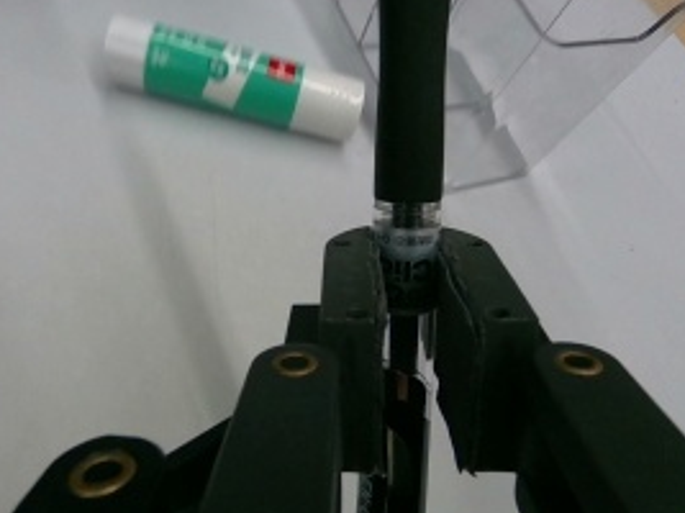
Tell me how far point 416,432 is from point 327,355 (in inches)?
1.19

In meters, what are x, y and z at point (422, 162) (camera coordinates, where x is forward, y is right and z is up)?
(0.095, 0.014, 0.016)

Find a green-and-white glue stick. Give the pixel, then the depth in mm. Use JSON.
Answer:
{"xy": [232, 78], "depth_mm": 204}

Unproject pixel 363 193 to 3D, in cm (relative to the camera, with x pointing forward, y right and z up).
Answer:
(22.6, 0.8, 2.6)

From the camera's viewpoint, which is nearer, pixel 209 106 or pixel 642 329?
pixel 209 106

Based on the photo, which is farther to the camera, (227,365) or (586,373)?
(227,365)

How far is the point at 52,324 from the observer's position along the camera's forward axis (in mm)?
170

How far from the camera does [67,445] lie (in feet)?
0.52

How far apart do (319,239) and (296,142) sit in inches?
1.77

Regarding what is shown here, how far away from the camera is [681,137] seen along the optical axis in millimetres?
308

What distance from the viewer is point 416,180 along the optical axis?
9.6 centimetres

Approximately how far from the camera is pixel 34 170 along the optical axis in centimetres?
19.0

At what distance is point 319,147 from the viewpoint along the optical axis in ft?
0.75

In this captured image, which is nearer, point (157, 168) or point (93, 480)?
point (93, 480)

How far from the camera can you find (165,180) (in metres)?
0.20

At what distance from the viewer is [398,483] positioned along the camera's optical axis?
9.1 cm

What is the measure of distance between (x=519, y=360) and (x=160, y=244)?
145mm

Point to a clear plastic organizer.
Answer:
[514,47]

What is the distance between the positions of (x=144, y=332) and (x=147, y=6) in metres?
0.15

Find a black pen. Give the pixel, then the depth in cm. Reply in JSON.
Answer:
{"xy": [411, 73], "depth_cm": 9.2}
